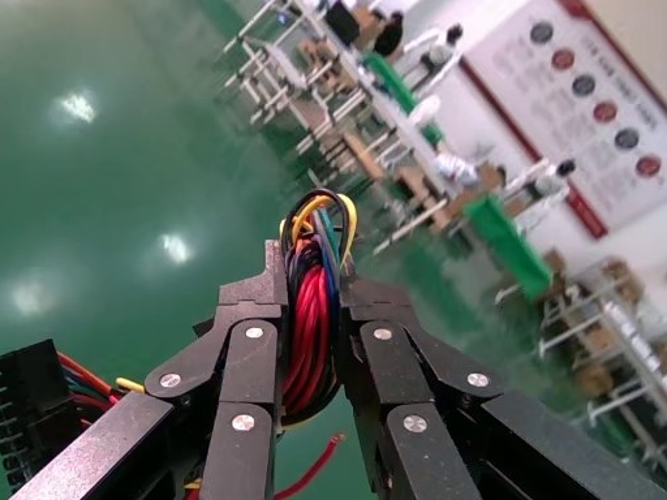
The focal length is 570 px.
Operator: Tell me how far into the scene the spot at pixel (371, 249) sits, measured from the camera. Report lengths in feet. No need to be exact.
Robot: 13
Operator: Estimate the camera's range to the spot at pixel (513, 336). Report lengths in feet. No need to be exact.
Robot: 19
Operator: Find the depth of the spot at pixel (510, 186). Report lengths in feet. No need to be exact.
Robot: 19
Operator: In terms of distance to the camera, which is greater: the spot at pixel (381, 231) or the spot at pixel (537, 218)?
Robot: spot at pixel (537, 218)
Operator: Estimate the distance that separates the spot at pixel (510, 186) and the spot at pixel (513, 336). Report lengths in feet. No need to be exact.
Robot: 5
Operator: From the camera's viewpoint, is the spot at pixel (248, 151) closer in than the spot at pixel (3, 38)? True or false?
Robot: false
